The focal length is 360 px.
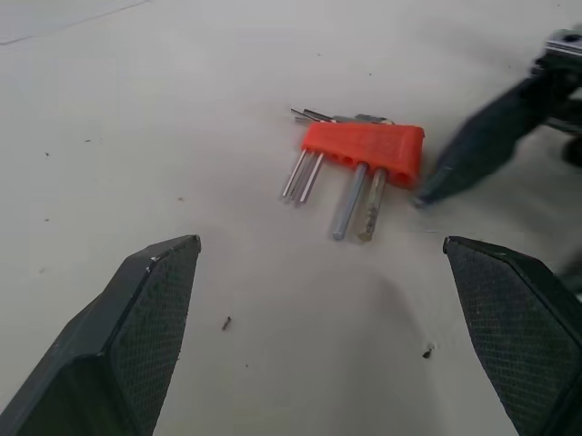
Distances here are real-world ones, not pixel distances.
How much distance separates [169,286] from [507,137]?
128 millimetres

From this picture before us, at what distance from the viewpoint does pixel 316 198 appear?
0.470 feet

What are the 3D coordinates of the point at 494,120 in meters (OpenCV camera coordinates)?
(0.074, -0.036, 0.129)

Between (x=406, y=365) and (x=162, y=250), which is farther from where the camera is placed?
(x=406, y=365)

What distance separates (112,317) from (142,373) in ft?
0.04

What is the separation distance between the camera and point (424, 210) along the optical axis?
141mm

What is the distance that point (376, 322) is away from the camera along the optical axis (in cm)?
11.2

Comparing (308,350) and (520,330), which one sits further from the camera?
(308,350)

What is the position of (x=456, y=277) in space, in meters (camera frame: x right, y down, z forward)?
(0.045, 0.016, 0.096)

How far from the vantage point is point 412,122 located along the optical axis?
0.567 ft

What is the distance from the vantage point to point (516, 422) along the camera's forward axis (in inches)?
2.73

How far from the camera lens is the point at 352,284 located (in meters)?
0.12

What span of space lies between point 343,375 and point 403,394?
0.02 meters

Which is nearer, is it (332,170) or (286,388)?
(286,388)

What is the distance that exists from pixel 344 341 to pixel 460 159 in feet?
0.25

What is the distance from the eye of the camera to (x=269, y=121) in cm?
17.0

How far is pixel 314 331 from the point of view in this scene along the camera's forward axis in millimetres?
109
